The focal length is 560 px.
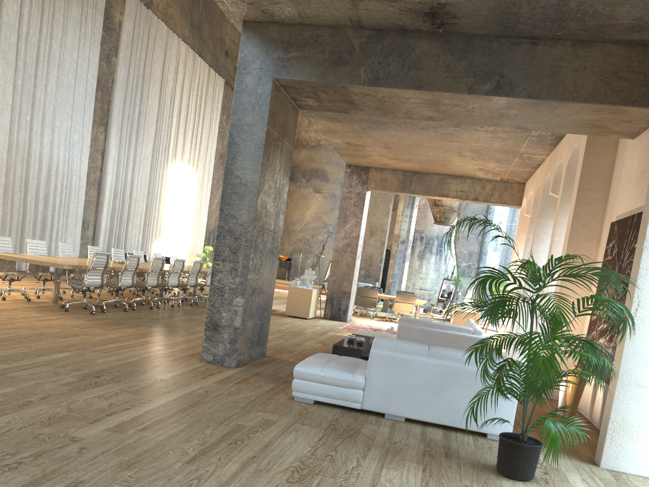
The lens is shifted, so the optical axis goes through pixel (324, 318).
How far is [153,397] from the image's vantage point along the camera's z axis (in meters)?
4.72

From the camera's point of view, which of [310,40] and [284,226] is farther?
[284,226]

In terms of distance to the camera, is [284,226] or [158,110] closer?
[158,110]

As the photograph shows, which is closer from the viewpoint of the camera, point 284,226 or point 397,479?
point 397,479

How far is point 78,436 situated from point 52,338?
346 cm

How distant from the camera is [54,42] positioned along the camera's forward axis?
14258 mm

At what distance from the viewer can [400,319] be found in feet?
27.7

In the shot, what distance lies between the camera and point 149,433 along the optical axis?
3836mm

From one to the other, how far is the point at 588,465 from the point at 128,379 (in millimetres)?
4107

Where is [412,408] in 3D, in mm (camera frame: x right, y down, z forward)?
(801, 819, 5083)

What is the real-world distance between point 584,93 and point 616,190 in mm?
1769

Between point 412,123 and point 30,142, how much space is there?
10124mm

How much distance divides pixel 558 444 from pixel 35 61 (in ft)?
49.8

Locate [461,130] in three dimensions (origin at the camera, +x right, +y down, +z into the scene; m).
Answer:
(2.28, -3.12, 9.26)

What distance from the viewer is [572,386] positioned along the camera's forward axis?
5.97 meters

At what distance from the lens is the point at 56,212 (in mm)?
15337

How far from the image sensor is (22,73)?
44.1ft

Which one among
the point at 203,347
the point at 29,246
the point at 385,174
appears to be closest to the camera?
the point at 203,347

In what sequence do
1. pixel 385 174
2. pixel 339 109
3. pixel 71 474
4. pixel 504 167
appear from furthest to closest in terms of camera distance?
pixel 385 174 → pixel 504 167 → pixel 339 109 → pixel 71 474

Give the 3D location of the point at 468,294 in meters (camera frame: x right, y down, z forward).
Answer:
(7.30, -1.24, 28.31)

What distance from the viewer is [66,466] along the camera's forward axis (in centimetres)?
311

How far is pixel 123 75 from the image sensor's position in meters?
17.3

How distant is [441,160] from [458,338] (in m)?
5.10
